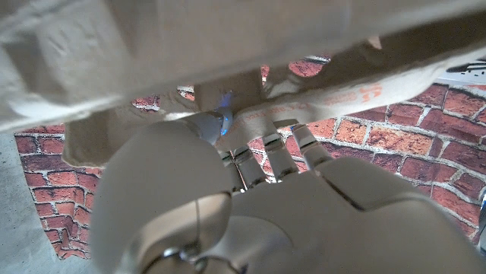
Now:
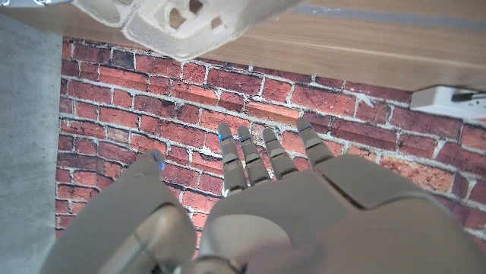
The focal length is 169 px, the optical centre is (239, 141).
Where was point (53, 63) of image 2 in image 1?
out of view
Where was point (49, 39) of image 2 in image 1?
out of view
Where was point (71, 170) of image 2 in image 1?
[44, 172]
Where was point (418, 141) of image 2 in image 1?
[406, 109]
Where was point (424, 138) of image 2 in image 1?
[411, 106]
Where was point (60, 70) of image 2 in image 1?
out of view
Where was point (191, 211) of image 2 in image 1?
hidden
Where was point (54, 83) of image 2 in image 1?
out of view
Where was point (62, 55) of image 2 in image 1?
out of view
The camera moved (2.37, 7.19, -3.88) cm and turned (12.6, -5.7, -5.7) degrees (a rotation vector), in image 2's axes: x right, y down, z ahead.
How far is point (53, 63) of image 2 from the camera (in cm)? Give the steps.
Same point in image 1: out of view, so can't triangulate
Estimated depth ≈ 68.7 cm
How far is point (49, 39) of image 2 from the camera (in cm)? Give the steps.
Same point in image 1: out of view, so can't triangulate
Estimated depth ≈ 68.0 cm
